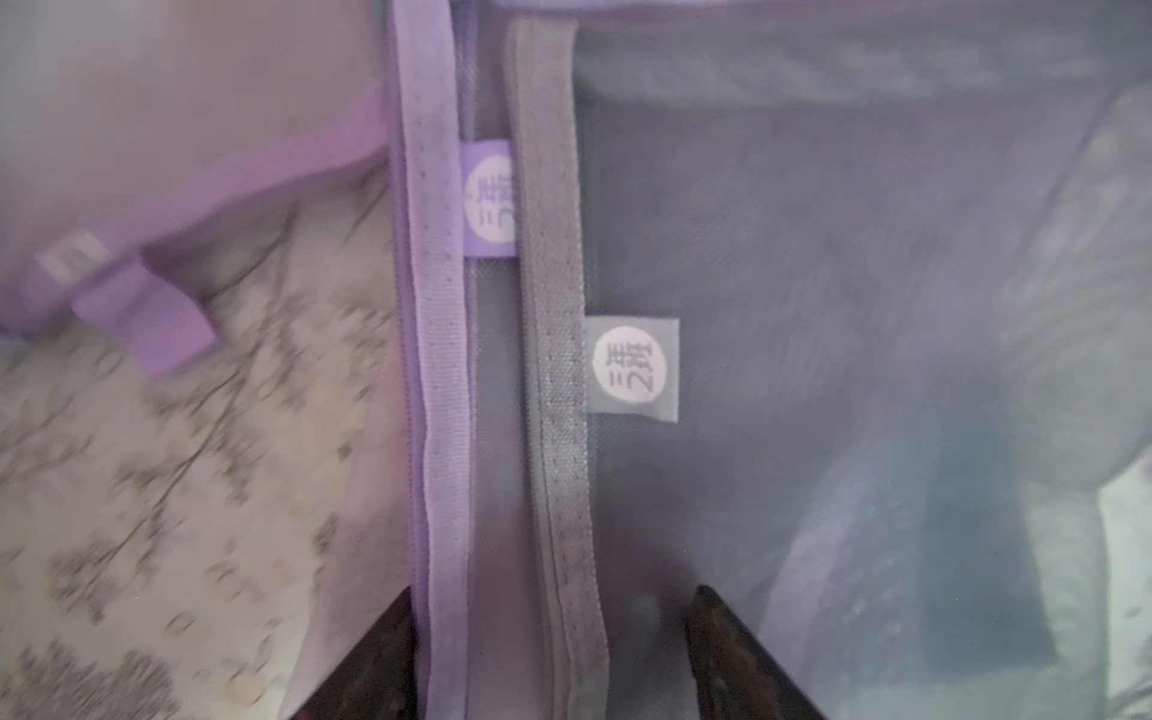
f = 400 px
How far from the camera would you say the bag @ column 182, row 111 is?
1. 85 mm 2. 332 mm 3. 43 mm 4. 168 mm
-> 1
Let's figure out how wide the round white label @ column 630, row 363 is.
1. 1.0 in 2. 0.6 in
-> 2
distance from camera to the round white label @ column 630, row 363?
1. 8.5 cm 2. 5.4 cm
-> 1
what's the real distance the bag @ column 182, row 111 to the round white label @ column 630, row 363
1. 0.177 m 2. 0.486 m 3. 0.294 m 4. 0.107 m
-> 4
